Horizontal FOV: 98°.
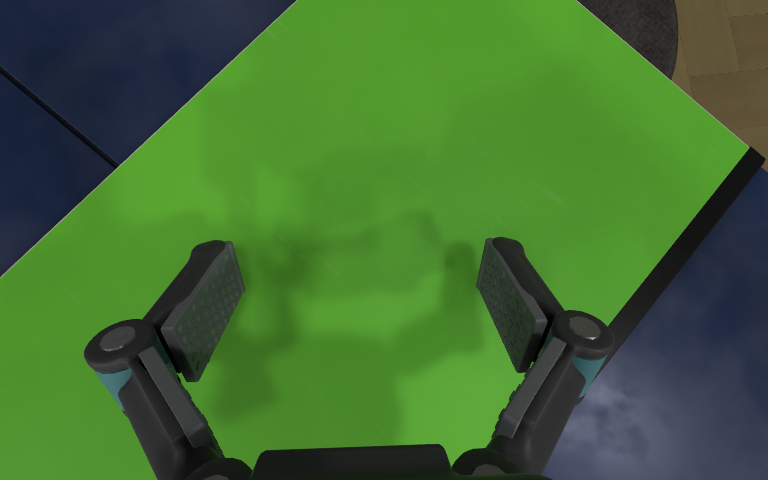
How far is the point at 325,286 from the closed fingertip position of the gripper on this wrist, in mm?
34

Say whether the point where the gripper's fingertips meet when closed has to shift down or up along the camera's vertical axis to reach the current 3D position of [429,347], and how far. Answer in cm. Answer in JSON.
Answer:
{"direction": "down", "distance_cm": 4.2}

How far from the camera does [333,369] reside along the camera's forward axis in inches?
6.17

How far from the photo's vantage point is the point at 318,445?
15.3cm

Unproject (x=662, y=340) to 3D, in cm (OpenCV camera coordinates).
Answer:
(14.9, 5.4, 17.9)

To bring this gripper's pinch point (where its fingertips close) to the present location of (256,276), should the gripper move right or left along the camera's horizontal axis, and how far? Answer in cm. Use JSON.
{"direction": "left", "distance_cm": 5.2}

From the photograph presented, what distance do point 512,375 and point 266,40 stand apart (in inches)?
8.14

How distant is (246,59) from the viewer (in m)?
0.171

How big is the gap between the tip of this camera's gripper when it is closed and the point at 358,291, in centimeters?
3.0

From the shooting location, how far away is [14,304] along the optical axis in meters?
0.154

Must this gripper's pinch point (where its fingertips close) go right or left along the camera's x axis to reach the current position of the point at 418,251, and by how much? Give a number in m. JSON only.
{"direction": "right", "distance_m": 0.026}

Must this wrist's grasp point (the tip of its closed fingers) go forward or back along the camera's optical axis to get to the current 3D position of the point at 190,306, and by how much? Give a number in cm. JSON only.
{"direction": "back", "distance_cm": 3.7}

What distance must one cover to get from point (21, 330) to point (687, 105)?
13.63 inches

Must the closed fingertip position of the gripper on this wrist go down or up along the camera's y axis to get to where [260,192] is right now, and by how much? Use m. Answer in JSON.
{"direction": "up", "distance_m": 0.032}

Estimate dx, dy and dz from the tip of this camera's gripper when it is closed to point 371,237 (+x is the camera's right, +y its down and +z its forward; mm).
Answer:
(3, -11, 28)

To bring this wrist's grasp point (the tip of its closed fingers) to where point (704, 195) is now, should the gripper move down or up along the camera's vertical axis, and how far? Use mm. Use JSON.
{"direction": "up", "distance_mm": 32}

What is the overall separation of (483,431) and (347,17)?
0.217m

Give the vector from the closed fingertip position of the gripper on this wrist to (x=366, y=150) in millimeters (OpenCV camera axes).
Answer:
(0, -54, 33)

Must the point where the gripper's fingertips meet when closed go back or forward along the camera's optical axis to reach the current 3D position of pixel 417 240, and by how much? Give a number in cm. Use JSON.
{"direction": "forward", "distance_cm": 2.9}

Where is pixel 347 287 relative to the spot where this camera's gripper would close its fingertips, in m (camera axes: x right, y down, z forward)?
(-0.009, 0.013, 0.025)
